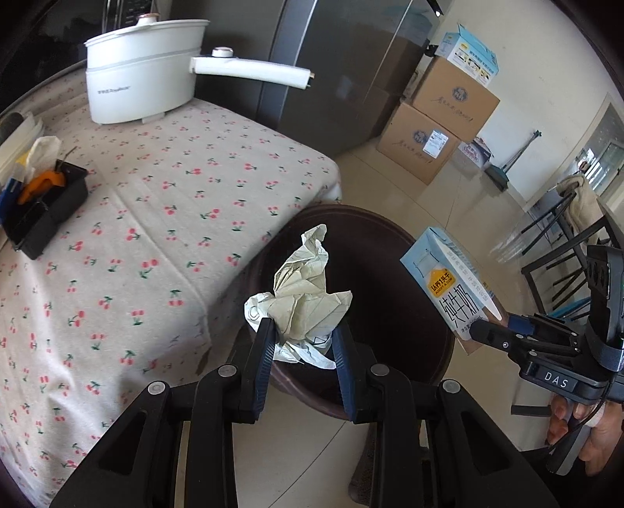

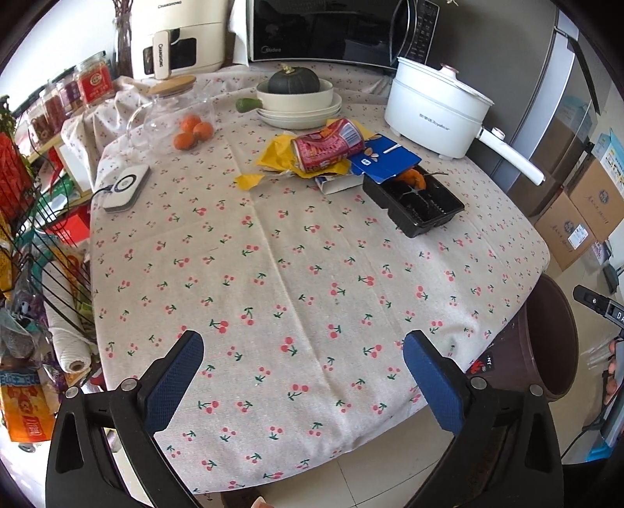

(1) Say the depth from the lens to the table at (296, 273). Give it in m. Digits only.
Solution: 0.251
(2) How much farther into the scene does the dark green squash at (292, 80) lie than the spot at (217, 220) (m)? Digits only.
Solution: 0.075
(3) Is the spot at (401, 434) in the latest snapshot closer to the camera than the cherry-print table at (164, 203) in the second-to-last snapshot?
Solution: No
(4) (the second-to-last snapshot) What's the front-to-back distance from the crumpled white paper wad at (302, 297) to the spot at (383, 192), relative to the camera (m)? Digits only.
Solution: 0.778
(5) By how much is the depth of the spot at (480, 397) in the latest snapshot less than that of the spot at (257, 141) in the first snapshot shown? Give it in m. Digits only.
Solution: 0.255
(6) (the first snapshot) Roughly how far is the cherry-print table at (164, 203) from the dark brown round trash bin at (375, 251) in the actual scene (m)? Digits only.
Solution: 0.264
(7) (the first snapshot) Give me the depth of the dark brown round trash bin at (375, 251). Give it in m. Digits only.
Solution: 0.314
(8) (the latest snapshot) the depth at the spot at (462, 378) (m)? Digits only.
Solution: 0.066
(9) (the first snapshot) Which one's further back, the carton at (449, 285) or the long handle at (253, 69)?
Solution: long handle
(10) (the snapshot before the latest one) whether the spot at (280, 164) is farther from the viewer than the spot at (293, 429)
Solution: No
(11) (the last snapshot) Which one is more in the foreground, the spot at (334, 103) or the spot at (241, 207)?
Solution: spot at (241, 207)
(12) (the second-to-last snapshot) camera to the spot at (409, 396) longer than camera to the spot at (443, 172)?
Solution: No
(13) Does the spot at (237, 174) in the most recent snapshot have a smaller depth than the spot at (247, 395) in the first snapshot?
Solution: No
